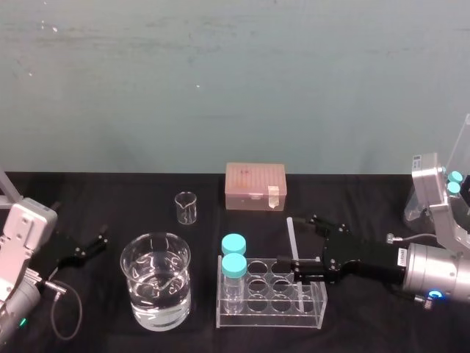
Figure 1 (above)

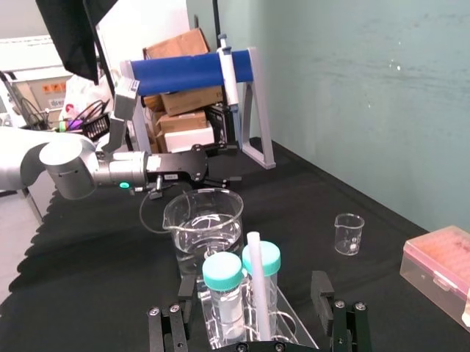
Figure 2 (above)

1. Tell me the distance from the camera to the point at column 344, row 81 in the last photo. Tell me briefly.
Maybe 92.2 centimetres.
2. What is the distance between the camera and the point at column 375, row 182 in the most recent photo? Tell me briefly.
Estimated at 90.8 centimetres.
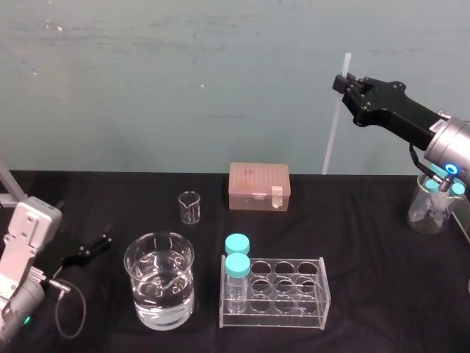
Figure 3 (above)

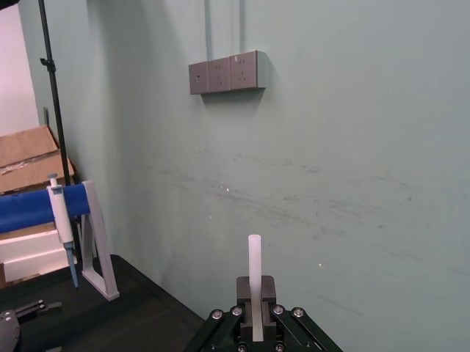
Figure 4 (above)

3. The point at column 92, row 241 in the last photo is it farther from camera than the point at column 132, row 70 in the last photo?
no
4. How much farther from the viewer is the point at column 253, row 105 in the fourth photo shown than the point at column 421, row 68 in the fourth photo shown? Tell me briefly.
It's 26.8 centimetres deeper.
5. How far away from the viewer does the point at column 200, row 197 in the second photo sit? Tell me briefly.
About 38.8 centimetres from the camera.
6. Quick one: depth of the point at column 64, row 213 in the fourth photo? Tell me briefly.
Roughly 59.6 centimetres.
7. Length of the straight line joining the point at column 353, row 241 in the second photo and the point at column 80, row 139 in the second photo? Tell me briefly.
roughly 43.9 centimetres
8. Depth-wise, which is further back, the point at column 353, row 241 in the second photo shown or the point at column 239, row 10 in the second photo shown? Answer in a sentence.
The point at column 239, row 10 in the second photo shown is more distant.
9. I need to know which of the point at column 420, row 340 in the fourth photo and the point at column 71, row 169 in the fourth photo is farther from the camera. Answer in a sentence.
I think the point at column 71, row 169 in the fourth photo.
